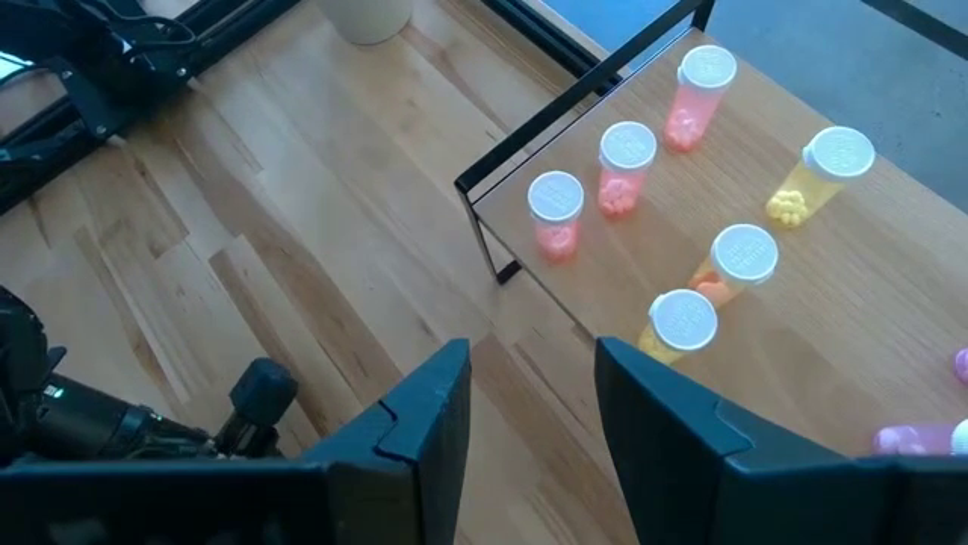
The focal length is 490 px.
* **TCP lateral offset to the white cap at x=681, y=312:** 69 mm right.
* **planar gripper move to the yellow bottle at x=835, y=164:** 146 mm right / 24 mm up.
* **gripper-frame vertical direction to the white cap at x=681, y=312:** Down.
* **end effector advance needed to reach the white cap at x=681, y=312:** 94 mm.
